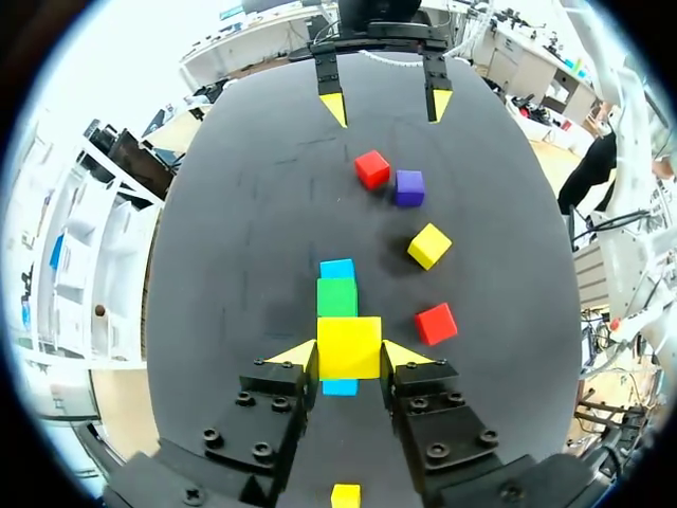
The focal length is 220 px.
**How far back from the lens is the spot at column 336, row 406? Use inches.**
Approx. 7.7 in.

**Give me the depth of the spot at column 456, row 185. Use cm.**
Approx. 25.6 cm.

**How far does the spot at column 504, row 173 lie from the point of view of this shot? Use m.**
Approx. 0.256 m.

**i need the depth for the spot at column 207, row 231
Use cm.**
Approx. 27.5 cm.

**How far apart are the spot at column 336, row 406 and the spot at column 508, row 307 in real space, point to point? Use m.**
Approx. 0.221 m.

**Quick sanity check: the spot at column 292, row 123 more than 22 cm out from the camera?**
Yes.

